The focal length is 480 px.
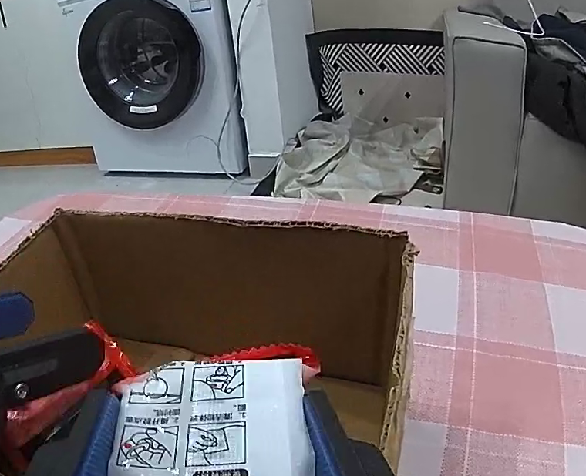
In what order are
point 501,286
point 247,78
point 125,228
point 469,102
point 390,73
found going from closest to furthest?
1. point 125,228
2. point 501,286
3. point 469,102
4. point 247,78
5. point 390,73

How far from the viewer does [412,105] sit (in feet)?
6.973

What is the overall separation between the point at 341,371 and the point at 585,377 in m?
0.188

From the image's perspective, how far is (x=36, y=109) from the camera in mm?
1998

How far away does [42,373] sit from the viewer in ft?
0.407

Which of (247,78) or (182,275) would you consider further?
(247,78)

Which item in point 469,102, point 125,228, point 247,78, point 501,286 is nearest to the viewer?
point 125,228

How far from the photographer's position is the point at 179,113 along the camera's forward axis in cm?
168.9

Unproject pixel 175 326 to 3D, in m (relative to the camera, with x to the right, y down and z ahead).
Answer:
(-0.078, 0.059, 0.304)

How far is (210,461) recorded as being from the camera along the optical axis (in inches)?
3.58

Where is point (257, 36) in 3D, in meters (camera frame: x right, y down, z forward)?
(-0.100, -0.697, 1.530)

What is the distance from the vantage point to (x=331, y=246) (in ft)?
0.797

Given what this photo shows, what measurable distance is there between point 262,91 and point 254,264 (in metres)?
1.491

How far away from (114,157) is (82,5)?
0.694 m

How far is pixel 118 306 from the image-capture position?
0.308 metres

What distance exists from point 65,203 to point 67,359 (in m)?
0.553

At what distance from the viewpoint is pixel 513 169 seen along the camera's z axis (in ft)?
4.231

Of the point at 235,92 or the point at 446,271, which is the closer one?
the point at 446,271

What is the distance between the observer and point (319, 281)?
0.258 m

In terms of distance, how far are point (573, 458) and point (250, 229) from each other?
0.804ft

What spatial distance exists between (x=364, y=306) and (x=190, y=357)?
0.419ft

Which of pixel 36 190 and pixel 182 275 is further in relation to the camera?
pixel 36 190

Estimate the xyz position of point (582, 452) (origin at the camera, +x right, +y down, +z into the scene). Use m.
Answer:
(0.193, 0.126, 0.238)
